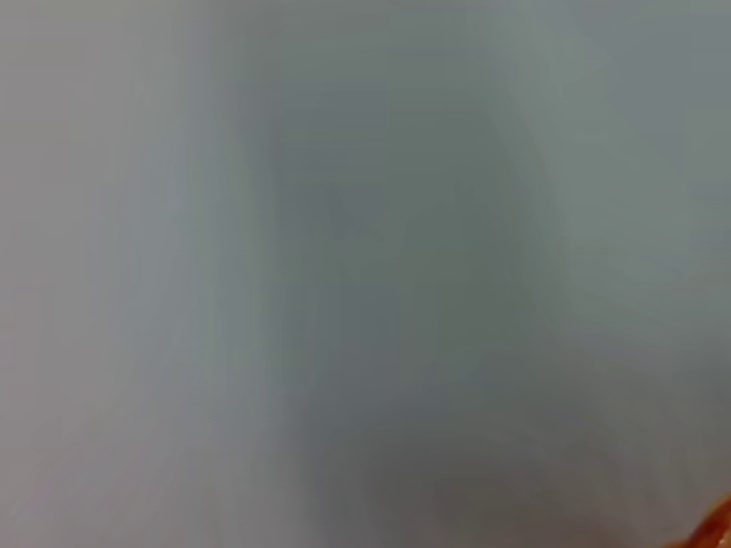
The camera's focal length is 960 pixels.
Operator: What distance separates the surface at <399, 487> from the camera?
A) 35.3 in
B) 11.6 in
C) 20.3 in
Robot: B) 11.6 in
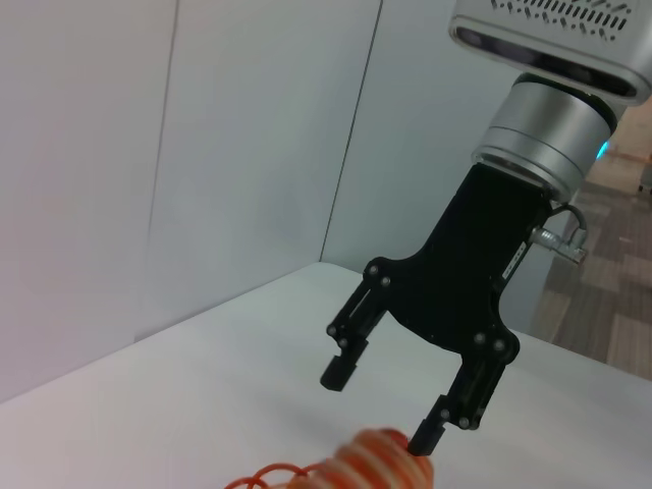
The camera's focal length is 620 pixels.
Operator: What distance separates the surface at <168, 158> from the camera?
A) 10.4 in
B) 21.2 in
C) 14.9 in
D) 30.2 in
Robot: B) 21.2 in
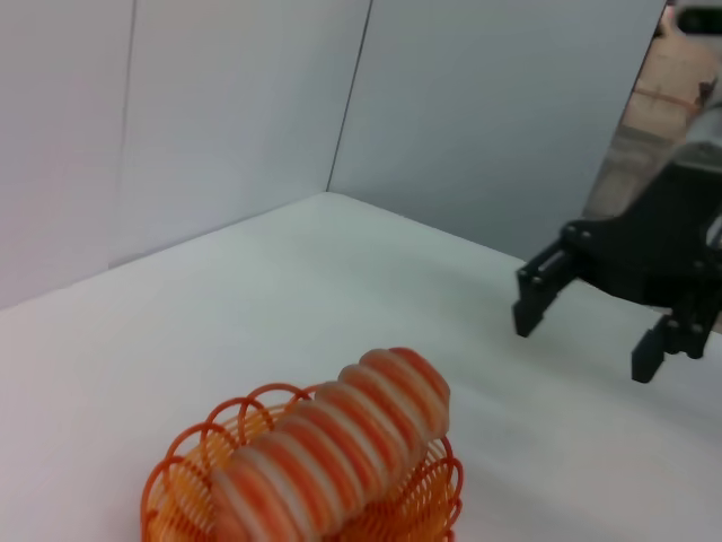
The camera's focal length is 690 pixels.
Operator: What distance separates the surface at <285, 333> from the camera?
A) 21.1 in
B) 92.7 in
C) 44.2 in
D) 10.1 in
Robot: A) 21.1 in
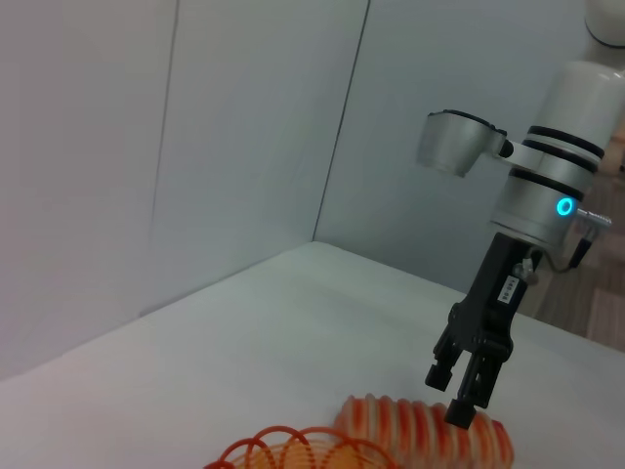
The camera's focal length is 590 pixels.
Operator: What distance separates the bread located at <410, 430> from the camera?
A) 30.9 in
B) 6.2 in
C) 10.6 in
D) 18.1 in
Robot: D) 18.1 in
